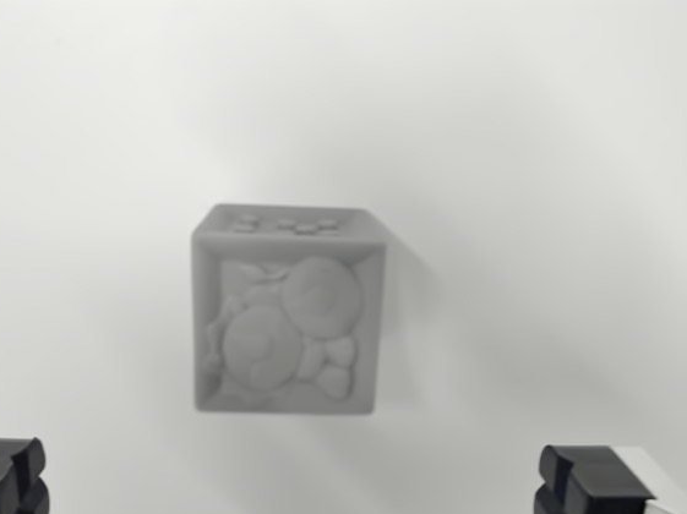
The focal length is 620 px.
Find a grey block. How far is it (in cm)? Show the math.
Position in the image: (288, 278)
Edge pixels: (193, 307), (380, 311)
Span in pixels = √((380 − 193)² + (311 − 307)²) = 187 px
Real span ≈ 5.3 cm
Depth = focal length × real span / span in pixels = 620 × 5.3 / 187 = 17.6 cm
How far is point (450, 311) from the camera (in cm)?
22.9
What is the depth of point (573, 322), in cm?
23.1
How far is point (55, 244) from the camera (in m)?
0.221
